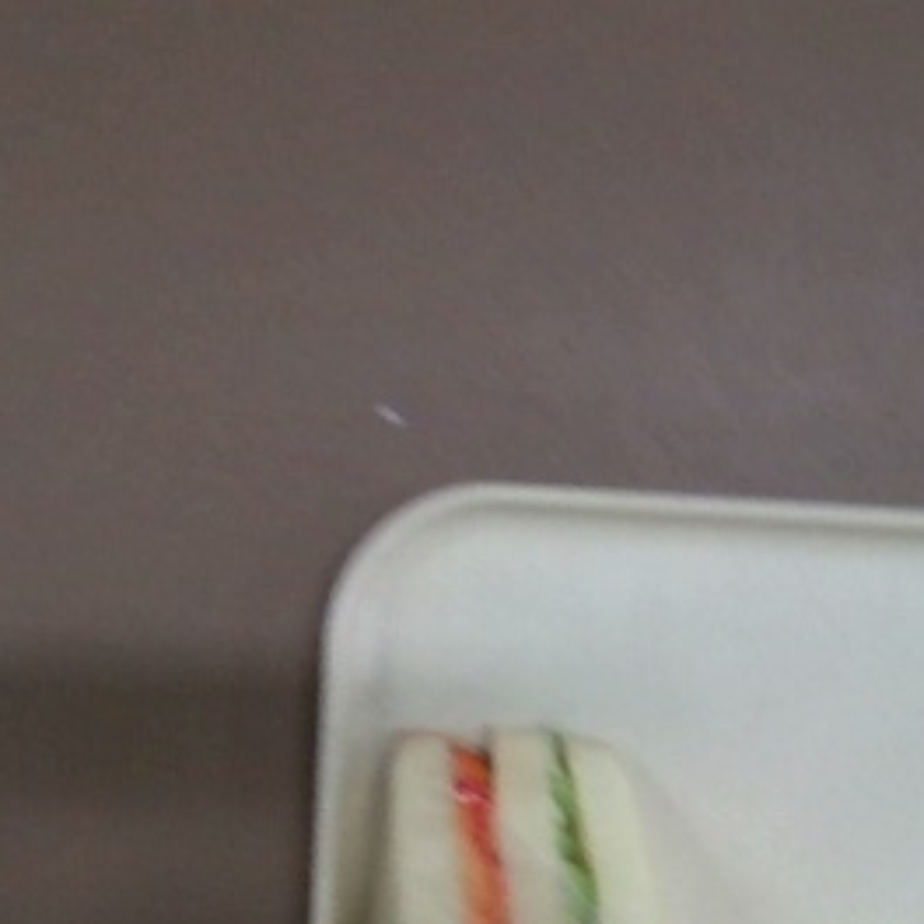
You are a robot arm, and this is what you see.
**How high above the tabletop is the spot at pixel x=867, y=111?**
about 0.000 m

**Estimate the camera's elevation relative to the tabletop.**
about 0.292 m

